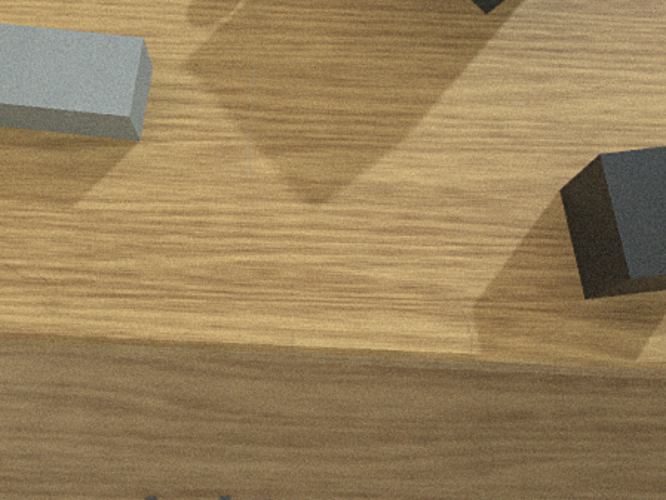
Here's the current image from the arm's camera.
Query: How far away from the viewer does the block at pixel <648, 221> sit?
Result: 0.215m
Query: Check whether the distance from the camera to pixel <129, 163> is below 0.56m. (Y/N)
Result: Y
